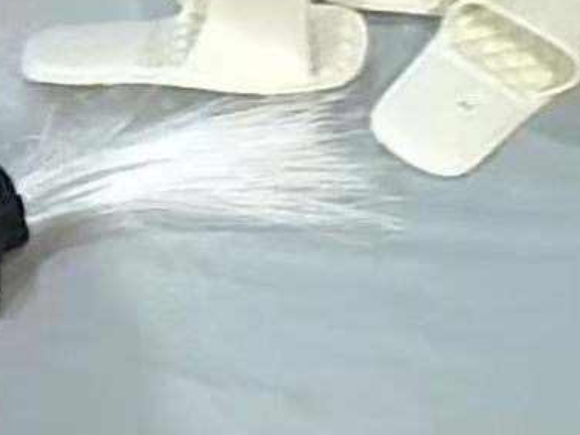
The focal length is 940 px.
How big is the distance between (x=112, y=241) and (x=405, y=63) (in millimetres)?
247

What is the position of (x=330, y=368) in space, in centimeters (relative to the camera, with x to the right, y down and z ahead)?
(2.2, 8.1, 49.9)

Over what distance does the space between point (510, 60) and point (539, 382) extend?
259 millimetres

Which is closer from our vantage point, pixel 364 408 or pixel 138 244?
pixel 364 408

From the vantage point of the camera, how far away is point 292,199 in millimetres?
575

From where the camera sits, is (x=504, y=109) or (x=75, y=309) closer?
(x=75, y=309)

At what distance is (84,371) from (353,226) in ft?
0.599

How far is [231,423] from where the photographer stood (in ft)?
1.559

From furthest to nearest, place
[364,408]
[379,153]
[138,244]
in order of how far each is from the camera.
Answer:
[379,153], [138,244], [364,408]

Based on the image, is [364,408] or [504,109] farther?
[504,109]

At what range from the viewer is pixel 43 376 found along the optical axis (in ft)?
1.580

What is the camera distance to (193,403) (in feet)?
1.579

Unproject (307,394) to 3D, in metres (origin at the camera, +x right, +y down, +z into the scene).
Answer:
(0.009, 0.093, 0.488)

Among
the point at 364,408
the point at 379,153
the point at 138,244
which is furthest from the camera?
the point at 379,153

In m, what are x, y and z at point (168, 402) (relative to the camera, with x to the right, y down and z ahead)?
(-0.063, 0.096, 0.481)

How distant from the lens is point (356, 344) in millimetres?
511

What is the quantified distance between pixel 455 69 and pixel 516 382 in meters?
0.243

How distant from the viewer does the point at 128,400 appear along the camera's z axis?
47.9cm

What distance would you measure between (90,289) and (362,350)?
155mm

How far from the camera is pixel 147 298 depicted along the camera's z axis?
1.711 ft

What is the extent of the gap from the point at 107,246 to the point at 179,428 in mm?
126

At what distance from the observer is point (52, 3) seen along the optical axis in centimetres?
72.5

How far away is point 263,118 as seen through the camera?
0.615 metres
